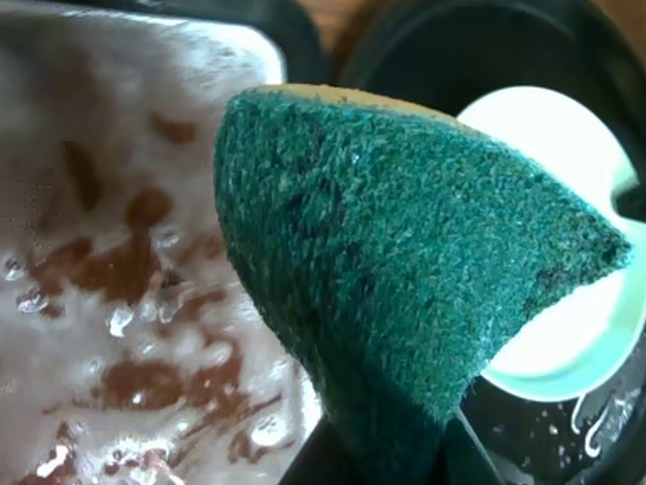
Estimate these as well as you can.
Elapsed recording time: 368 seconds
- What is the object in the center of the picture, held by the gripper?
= A green scouring sponge
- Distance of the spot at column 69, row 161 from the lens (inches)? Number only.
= 8.4
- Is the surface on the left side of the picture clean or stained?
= Stained with brown smears
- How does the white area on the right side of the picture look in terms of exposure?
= Overexposed, very bright
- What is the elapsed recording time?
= 368 seconds
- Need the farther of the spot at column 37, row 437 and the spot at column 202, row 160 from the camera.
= spot at column 202, row 160
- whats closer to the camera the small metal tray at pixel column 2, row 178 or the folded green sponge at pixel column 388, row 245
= folded green sponge
